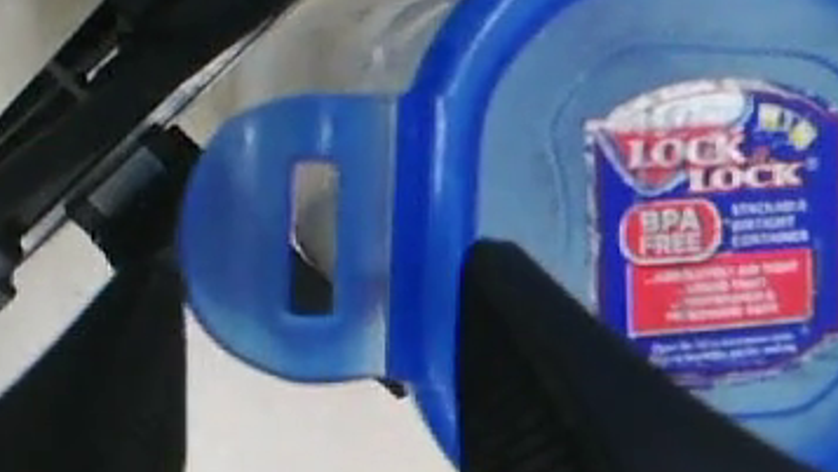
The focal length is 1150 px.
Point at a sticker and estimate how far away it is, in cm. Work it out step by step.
Location: (724, 212)
Endpoints: (715, 80), (730, 378)
Span in pixels = √((730 − 715)² + (378 − 80)²) = 298 px
True span ≈ 4.2 cm
Depth = focal length × true span ÷ span in pixels = 1150 × 4.2 ÷ 298 = 16.2 cm
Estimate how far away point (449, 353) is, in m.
0.150
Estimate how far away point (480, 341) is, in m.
0.104
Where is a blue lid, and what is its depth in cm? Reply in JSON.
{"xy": [707, 99], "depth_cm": 16.1}
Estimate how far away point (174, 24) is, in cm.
19.8
